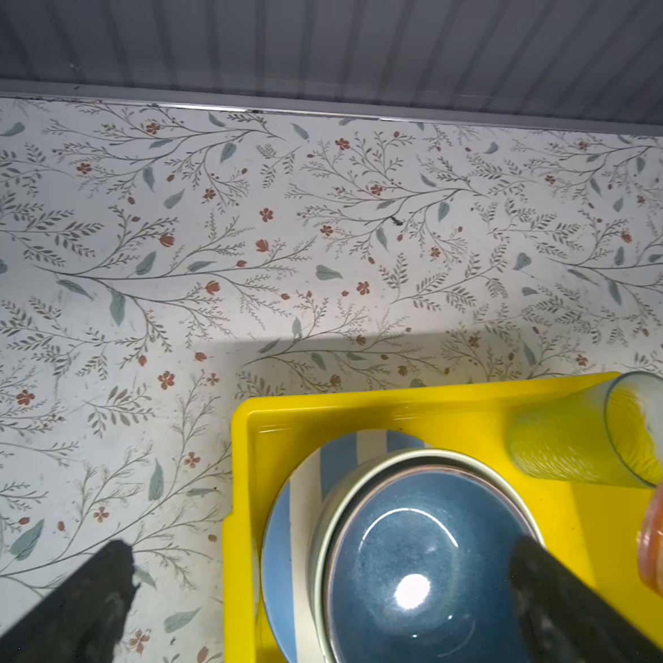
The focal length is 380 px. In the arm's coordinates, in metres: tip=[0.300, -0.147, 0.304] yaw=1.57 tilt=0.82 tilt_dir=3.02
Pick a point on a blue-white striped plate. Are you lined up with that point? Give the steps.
Blue-white striped plate: pixel (296, 509)
Going straight down, the gripper lands at: (277, 511)
Offset right in the image: about 0.017 m
Offset up in the image: about 0.001 m
Image right, in the arm's axes = (cos(yaw), sin(yaw)) = (cos(1.57), sin(1.57)) = (0.001, 1.000)
Image up, in the arm's axes = (-sin(yaw), cos(yaw)) = (-1.000, 0.001)
Move = offset right * image right + offset up * image up = 0.017 * (0.001, 1.000) + 0.001 * (-1.000, 0.001) = (-0.001, 0.017) m
Goal = tip + move = (0.300, -0.147) + (-0.001, 0.017) = (0.299, -0.130) m
Length of the move = sqrt((-0.001)^2 + 0.017^2) = 0.017 m
Lined up (within 0.02 m)? 0.017 < 0.02, so yes
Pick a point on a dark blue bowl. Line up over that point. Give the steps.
Dark blue bowl: pixel (417, 583)
Going straight down, the gripper lands at: (277, 511)
Offset right in the image: about 0.102 m
Offset up in the image: about -0.046 m
Image right, in the arm's axes = (cos(yaw), sin(yaw)) = (cos(1.57), sin(1.57)) = (0.001, 1.000)
Image up, in the arm's axes = (-sin(yaw), cos(yaw)) = (-1.000, 0.001)
Move = offset right * image right + offset up * image up = 0.102 * (0.001, 1.000) + (-0.046) * (-1.000, 0.001) = (0.046, 0.102) m
Goal = tip + move = (0.300, -0.147) + (0.046, 0.102) = (0.346, -0.045) m
Length of the move = sqrt(0.046^2 + 0.102^2) = 0.112 m
Lined up already (within 0.02 m)? 0.112 >= 0.02, so no
